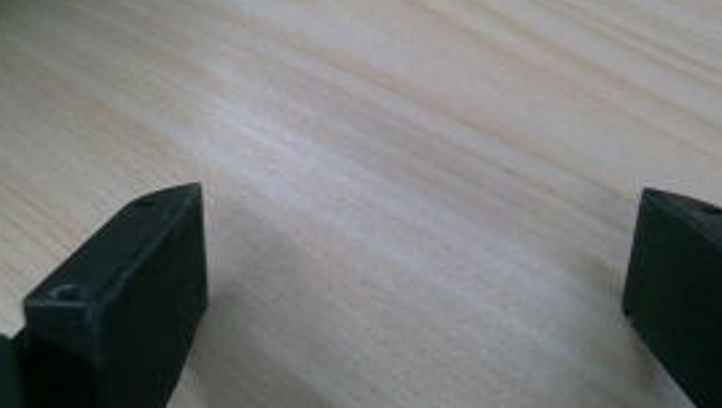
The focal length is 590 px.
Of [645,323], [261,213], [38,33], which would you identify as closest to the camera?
[645,323]

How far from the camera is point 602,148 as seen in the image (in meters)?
0.12

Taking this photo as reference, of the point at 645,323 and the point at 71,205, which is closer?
the point at 645,323

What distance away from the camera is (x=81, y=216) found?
114 millimetres

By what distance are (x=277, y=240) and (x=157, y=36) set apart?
2.40 inches

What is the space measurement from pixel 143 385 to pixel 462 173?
73mm

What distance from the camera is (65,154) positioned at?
0.12m

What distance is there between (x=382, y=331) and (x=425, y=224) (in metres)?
0.02

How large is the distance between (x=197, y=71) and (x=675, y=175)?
104mm

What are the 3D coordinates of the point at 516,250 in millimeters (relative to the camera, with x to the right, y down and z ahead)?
(29, 9, 111)

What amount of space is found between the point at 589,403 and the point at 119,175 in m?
0.10

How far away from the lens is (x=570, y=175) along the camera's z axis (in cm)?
11.9

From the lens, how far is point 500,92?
0.13m

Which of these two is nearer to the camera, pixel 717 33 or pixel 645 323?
pixel 645 323

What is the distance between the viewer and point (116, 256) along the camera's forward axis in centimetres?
6.6

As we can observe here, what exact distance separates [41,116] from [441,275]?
91 millimetres

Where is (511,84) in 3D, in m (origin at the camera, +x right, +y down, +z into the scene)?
(0.034, -0.027, 0.129)

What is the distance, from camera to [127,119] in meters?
0.12

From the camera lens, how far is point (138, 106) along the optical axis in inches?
4.95

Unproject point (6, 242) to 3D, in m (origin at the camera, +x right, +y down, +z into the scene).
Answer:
(-0.068, 0.007, 0.111)

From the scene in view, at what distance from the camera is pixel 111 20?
13.7 centimetres

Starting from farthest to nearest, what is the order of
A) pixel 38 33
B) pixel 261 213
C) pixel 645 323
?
pixel 38 33 > pixel 261 213 > pixel 645 323

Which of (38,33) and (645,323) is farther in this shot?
(38,33)
